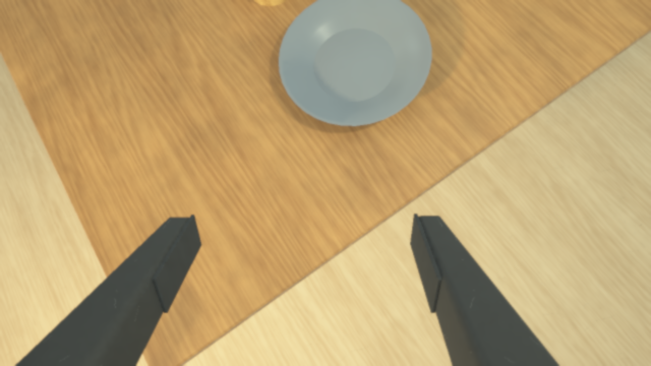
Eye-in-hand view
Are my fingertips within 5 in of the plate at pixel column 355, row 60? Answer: no
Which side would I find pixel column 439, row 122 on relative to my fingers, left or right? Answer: Easy: right.
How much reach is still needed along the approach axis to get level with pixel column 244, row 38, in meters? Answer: 0.336 m.
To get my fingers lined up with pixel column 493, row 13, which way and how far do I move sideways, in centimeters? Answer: Best guess: 18.2 cm right.
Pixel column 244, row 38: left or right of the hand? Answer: Left, judging by the image.
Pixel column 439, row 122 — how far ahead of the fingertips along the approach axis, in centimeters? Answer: Around 24.3 cm to go.
